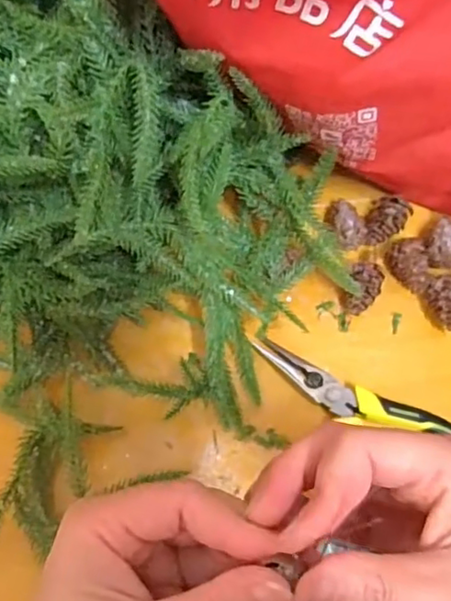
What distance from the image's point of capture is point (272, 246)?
15.36 inches

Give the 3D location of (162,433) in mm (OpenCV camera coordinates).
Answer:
(-39, 82, 369)

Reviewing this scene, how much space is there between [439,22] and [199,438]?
0.827ft

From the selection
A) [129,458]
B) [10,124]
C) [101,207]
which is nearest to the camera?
[10,124]

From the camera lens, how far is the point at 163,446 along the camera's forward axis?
367 millimetres

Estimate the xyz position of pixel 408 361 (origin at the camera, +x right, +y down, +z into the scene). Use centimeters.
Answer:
(11.5, 3.9, 38.4)

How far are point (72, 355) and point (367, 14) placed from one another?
238 millimetres

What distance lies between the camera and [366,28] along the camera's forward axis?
274 millimetres

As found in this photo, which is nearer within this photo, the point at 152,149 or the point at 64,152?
the point at 64,152

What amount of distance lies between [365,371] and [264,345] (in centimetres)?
6.4

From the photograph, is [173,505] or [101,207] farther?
[101,207]

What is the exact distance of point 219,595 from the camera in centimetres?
18.7

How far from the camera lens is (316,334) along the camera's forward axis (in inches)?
15.41

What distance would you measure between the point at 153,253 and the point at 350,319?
0.132 meters

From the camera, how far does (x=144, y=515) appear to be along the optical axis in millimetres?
200

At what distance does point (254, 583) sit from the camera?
7.29 inches

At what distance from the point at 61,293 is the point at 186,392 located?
9.1cm

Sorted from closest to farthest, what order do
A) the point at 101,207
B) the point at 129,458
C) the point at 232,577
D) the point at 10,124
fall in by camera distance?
the point at 232,577, the point at 10,124, the point at 101,207, the point at 129,458

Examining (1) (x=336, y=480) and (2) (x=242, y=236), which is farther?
(2) (x=242, y=236)

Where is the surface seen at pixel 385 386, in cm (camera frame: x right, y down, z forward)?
(9.8, 5.4, 37.5)

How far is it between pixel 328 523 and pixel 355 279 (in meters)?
0.218

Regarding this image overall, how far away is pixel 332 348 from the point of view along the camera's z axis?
1.269ft

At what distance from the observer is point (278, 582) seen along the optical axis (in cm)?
18.1
